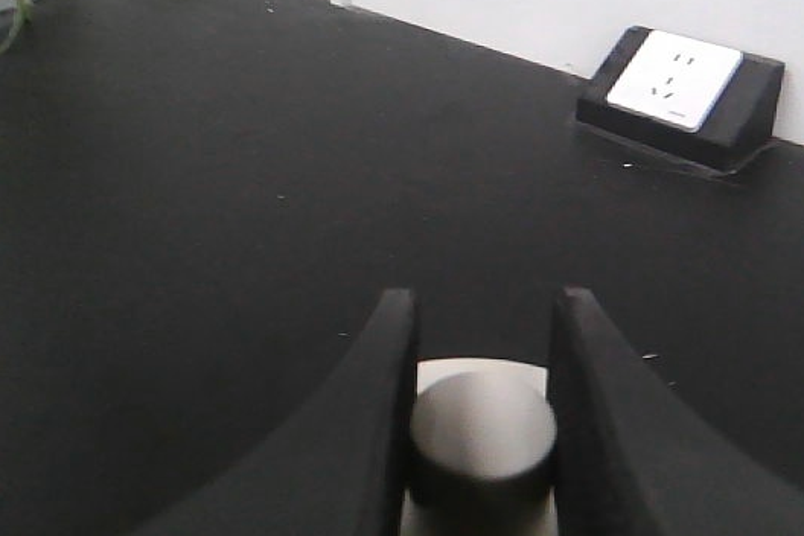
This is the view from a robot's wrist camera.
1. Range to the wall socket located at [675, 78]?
Looks like 634 millimeters.
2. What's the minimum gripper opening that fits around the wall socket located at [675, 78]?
Around 85 millimeters across.
